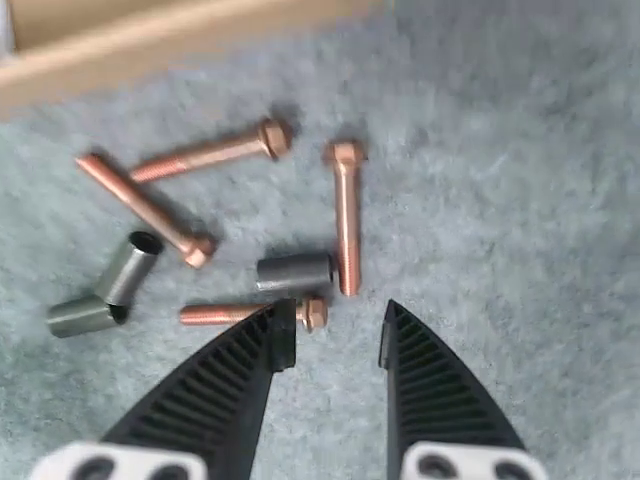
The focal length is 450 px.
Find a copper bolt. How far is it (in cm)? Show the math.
Pixel: (196, 249)
Endpoints: (90, 154), (207, 258)
Size in pixels = sqrt((207 - 90)^2 + (258 - 154)^2) = 157 px
Real size: about 7.1 cm
Depth = focal length * real size / size in pixels = 450 * 7.1 / 157 = 20.4 cm
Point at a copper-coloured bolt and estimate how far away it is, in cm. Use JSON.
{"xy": [345, 155], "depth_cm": 18.9}
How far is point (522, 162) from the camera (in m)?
0.200
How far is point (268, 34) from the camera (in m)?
0.187
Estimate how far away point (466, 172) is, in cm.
20.3
